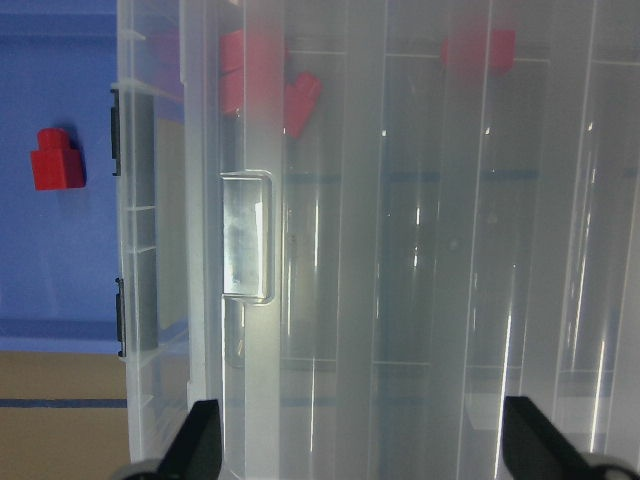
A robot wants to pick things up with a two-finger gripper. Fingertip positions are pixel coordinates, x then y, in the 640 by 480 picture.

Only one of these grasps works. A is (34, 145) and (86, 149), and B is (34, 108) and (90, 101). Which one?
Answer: A

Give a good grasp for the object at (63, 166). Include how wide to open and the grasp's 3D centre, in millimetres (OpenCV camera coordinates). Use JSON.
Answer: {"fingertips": [[48, 119], [68, 199]], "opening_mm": 78, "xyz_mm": [-257, -80, 451]}

